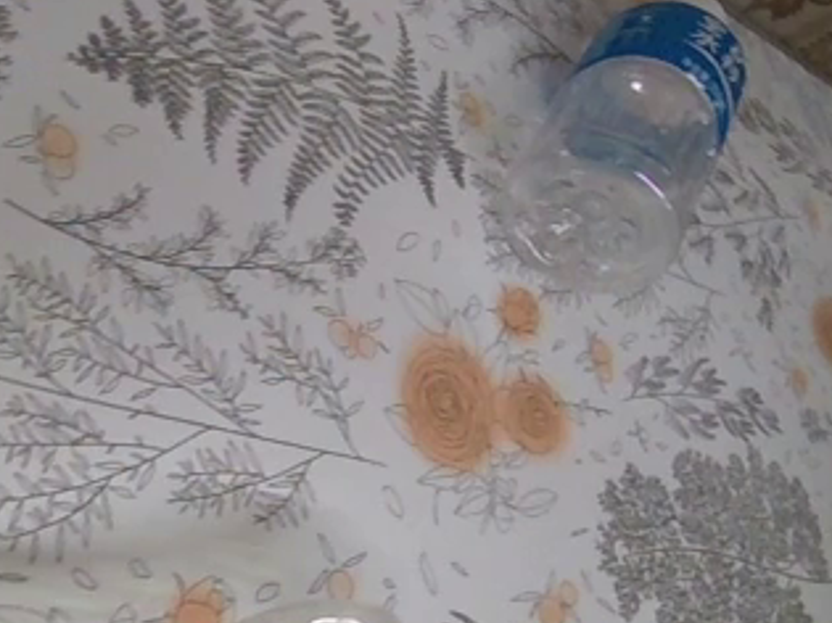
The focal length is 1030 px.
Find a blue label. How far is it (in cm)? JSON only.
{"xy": [672, 32], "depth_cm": 39.0}
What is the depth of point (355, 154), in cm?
35.4
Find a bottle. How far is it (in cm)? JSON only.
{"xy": [608, 178], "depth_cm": 37.6}
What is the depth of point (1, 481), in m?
0.250
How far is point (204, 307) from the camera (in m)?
0.299
